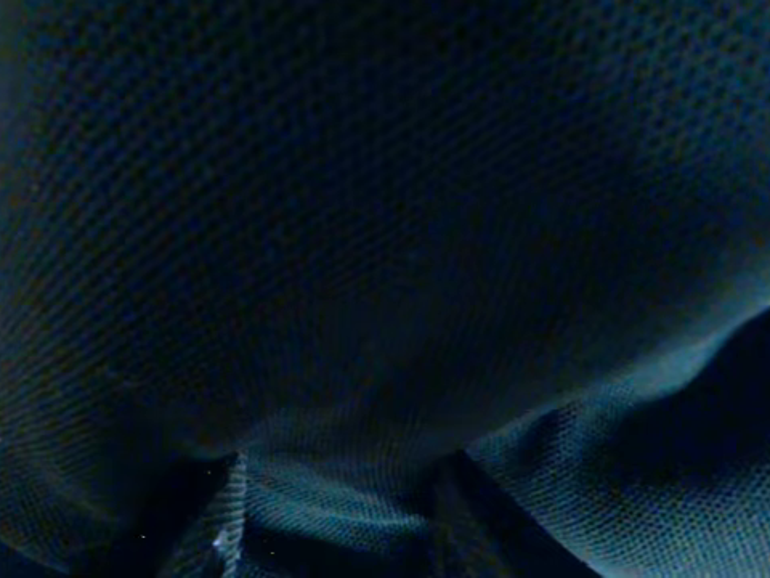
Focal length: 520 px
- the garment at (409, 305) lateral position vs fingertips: right 1.2 centimetres
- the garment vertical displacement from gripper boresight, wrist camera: up 3.8 centimetres
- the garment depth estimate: 7.4 centimetres
